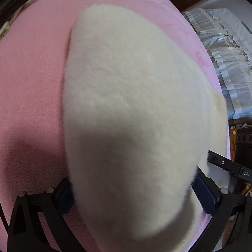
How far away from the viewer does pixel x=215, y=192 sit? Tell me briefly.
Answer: Around 56 mm.
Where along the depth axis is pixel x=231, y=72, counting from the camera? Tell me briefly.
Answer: Depth: 728 mm.
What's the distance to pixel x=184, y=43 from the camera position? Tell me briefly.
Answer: Maybe 278 mm.
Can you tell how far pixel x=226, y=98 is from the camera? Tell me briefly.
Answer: Around 811 mm.
